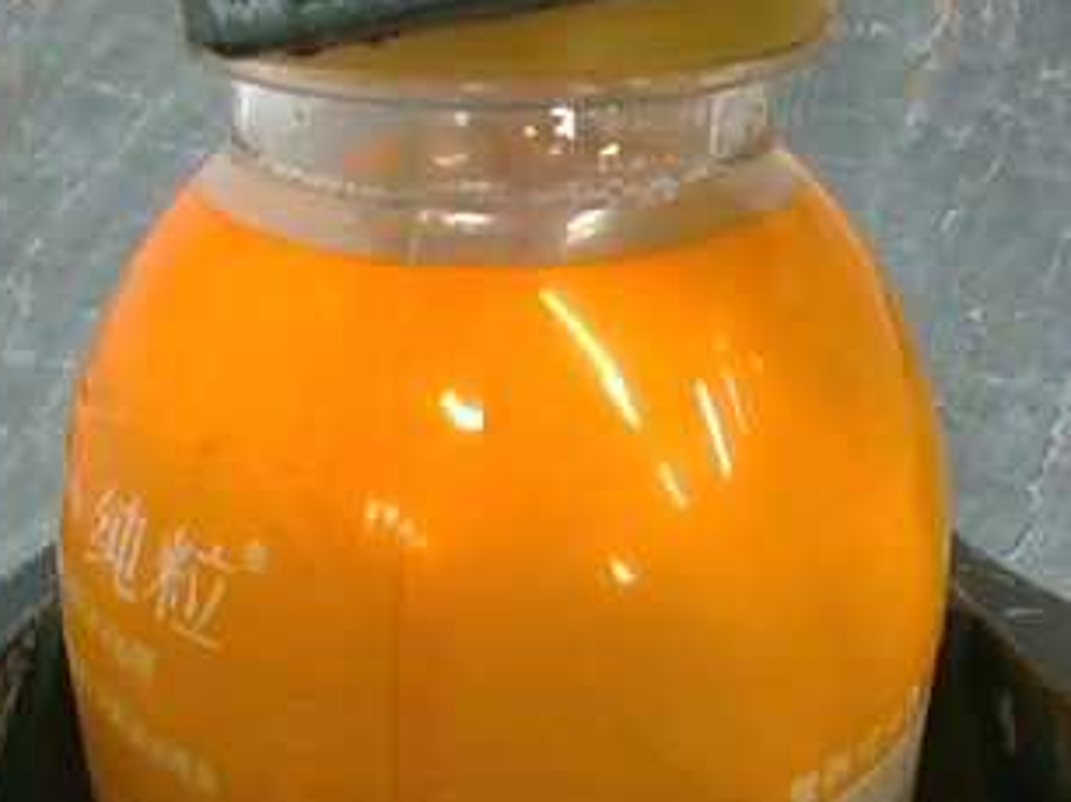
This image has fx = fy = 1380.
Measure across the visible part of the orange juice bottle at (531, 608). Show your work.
Real span ~ 5.6 cm
Edge pixels: (80, 687), (945, 536)
Span in the image = sqrt((945 - 80)**2 + (687 - 536)**2) = 878 px
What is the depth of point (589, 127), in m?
0.080
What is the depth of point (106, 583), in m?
0.083
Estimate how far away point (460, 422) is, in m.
0.074
